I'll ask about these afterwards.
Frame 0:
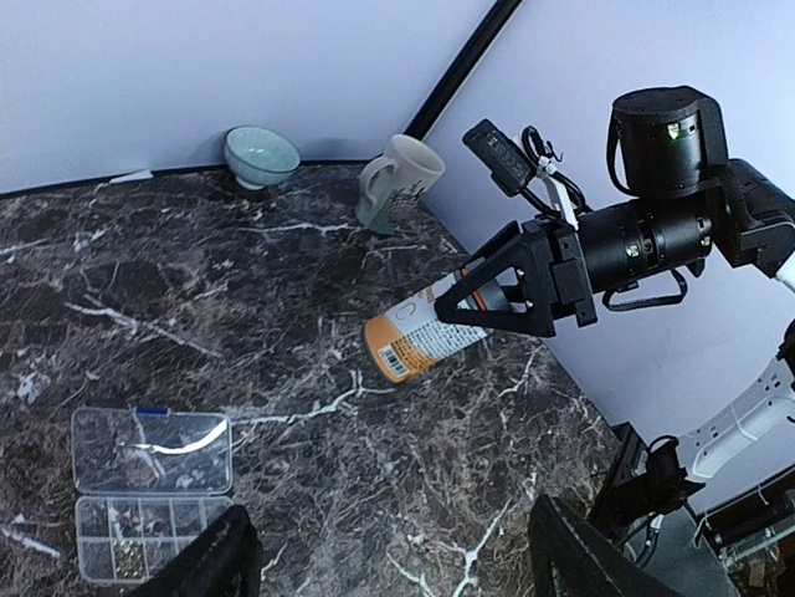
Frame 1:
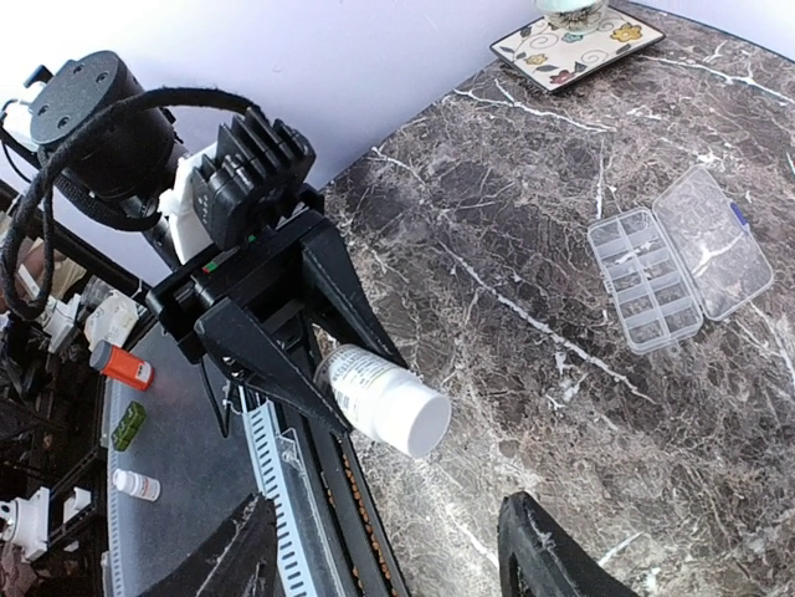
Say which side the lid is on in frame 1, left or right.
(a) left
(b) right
b
